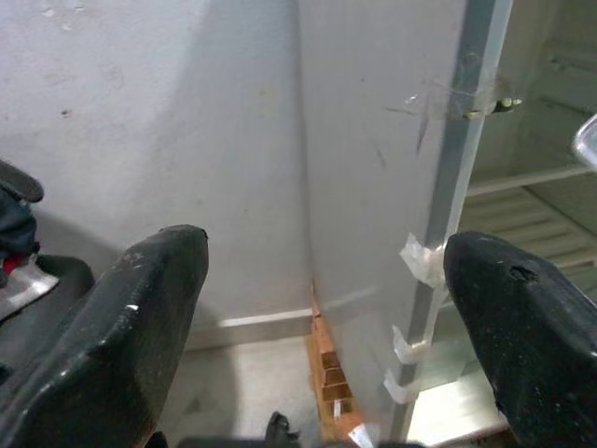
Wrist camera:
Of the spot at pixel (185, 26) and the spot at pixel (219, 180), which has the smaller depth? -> spot at pixel (185, 26)
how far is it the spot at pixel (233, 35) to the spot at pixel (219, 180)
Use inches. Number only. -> 10.2
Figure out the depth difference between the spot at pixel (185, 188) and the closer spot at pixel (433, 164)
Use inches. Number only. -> 17.9
